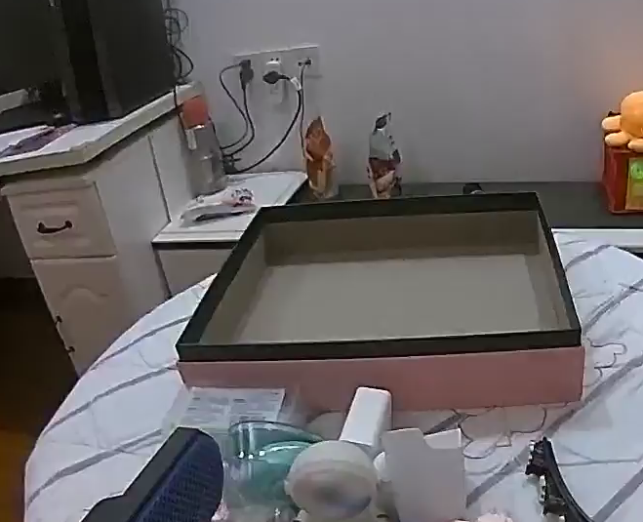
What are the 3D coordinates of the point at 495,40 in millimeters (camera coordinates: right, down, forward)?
(410, -552, 1379)

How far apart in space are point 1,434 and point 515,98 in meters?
1.74

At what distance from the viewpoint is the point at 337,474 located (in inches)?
11.54

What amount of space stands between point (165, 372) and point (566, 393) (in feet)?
1.05

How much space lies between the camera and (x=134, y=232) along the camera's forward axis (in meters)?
1.41

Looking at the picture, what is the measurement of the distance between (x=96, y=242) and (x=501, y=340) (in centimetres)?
116.2

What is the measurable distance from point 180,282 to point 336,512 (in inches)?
49.76

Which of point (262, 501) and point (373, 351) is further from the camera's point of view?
point (373, 351)

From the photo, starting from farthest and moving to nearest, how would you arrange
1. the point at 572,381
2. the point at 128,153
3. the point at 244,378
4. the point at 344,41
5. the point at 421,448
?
the point at 344,41, the point at 128,153, the point at 244,378, the point at 572,381, the point at 421,448

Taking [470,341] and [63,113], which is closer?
[470,341]

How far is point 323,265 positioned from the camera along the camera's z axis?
60.5 cm

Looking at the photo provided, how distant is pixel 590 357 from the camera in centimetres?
41.0

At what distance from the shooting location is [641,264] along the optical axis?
19.92 inches

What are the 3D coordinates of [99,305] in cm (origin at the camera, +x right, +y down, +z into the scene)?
(-56.0, 10.7, 142.8)

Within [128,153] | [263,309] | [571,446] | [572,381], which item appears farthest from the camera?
[128,153]

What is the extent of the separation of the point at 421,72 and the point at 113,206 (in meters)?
0.82

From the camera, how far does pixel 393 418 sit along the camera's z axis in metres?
0.40

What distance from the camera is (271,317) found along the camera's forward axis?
536mm

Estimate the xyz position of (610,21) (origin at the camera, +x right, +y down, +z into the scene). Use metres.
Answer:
(0.678, -0.597, 1.266)

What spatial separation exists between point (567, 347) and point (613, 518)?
0.383 ft

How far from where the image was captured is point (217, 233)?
143.0 cm

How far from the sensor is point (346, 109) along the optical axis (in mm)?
1574
